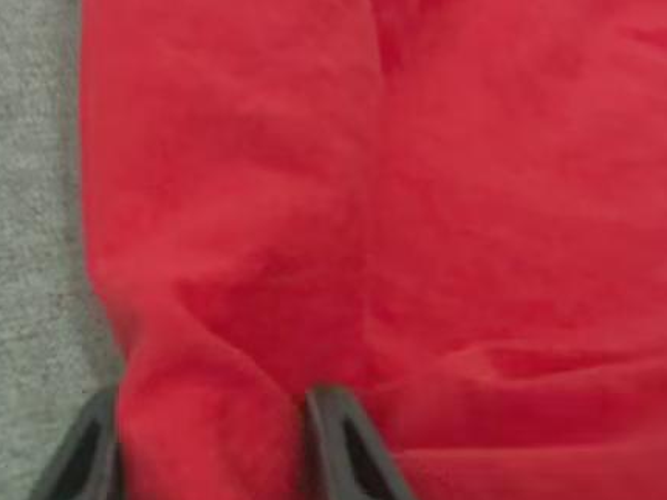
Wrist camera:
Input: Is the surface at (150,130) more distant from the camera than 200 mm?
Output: No.
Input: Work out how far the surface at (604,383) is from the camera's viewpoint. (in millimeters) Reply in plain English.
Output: Maybe 108 mm.
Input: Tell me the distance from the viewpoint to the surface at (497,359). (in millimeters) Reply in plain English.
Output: Roughly 113 mm.
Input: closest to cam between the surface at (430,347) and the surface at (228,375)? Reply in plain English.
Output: The surface at (228,375) sits closer.
